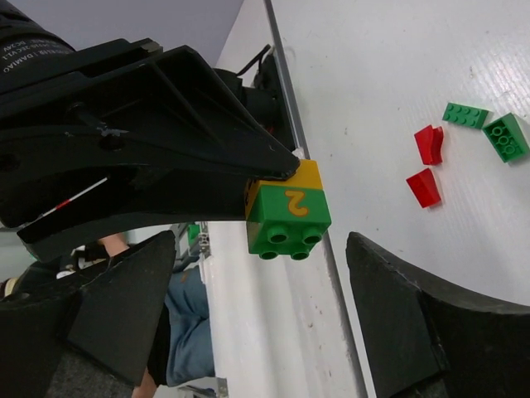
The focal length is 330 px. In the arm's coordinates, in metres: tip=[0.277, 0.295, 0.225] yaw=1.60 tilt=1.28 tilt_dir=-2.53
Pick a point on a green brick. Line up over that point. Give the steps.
Green brick: at (289, 217)
Going straight down, the gripper lands at: (262, 237)
Offset right in the image ~ 0.015 m
Offset up in the image ~ 0.010 m
Image right, in the arm's axes = (cos(yaw), sin(yaw)) = (cos(1.60), sin(1.60)) = (-0.029, 1.000)
Image up, in the arm's axes = (-sin(yaw), cos(yaw)) = (-1.000, -0.029)
Move = offset right * image right + offset up * image up = 0.015 * (-0.029, 1.000) + 0.010 * (-1.000, -0.029) = (-0.010, 0.015) m
Target = tip + move = (0.277, 0.295) + (-0.010, 0.015) = (0.267, 0.310) m
Length of the move = sqrt((-0.010)**2 + 0.015**2) = 0.018 m
Lined up before moving (within 0.02 m)? 0.018 < 0.02, so yes
